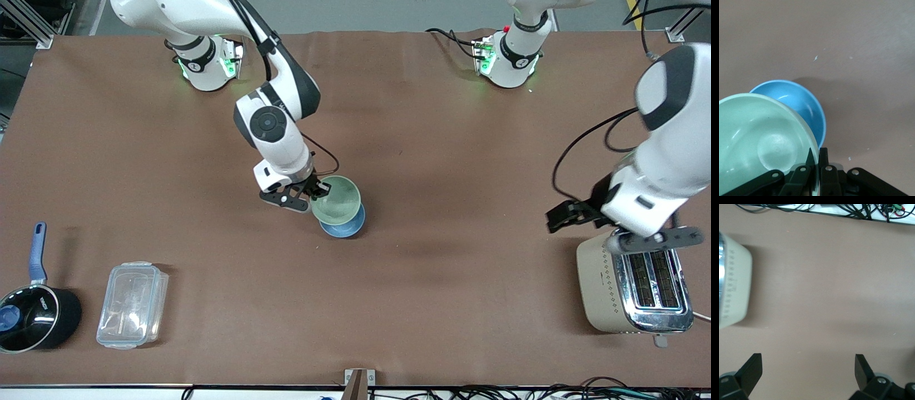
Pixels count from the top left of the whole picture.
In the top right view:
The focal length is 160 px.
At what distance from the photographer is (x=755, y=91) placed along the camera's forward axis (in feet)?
0.785

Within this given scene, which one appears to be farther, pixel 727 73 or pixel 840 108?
pixel 727 73

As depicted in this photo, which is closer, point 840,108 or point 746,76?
point 840,108

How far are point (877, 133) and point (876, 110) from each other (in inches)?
1.51

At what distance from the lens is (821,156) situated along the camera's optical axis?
13.9cm

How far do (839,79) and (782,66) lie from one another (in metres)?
0.102

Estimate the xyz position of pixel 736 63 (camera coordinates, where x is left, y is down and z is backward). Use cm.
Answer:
(14.4, -6.2, -29.6)

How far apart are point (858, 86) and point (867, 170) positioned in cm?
14.5

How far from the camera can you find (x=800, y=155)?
0.186m

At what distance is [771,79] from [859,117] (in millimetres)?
167

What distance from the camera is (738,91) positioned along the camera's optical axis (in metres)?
0.302

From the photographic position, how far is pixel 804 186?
95 mm

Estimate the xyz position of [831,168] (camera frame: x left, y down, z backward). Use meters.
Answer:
(-0.011, 0.052, -0.117)

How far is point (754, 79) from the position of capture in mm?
293

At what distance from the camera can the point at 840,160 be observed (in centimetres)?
27.3

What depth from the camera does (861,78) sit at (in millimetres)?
253

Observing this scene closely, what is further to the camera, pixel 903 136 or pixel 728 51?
pixel 728 51
